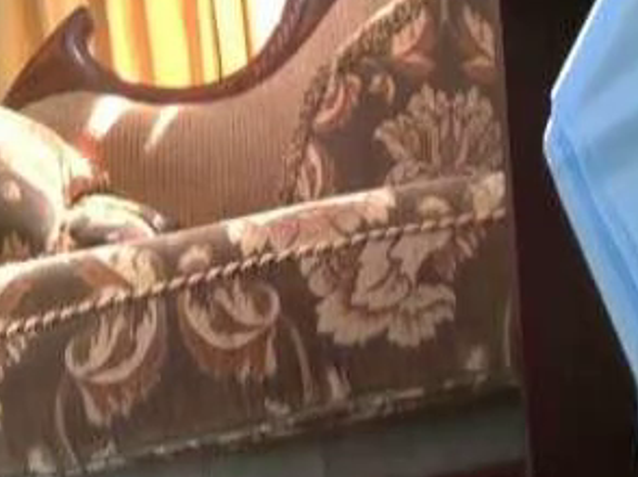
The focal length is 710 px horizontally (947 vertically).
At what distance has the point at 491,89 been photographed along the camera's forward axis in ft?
5.137

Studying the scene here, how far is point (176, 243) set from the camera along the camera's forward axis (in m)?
0.966

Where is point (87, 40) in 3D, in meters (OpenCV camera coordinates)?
(-0.626, -0.402, 1.927)

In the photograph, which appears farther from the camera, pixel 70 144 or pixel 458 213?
pixel 70 144

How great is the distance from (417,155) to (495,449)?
61.0cm

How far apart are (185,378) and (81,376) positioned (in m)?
0.135

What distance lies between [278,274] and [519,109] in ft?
1.322

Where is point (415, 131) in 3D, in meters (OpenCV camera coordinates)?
(0.207, -0.172, 1.528)

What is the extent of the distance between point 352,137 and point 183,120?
520 millimetres

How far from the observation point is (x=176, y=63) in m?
2.495

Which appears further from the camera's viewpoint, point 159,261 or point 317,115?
point 317,115

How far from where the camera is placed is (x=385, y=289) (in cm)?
92.8

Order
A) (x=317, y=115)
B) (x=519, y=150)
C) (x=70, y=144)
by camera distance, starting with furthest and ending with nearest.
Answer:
(x=70, y=144) → (x=317, y=115) → (x=519, y=150)

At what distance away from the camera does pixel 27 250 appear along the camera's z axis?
1139mm

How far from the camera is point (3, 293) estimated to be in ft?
3.119

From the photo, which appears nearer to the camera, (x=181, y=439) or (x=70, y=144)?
(x=181, y=439)

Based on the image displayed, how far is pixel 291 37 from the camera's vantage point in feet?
6.294

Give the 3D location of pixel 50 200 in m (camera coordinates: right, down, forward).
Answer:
(-0.482, -0.050, 1.271)

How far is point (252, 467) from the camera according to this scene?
1.008 meters

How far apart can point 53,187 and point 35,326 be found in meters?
0.467

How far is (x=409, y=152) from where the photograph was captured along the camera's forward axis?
4.969 ft

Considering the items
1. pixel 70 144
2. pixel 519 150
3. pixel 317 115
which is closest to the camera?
pixel 519 150

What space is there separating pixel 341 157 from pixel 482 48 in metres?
0.378
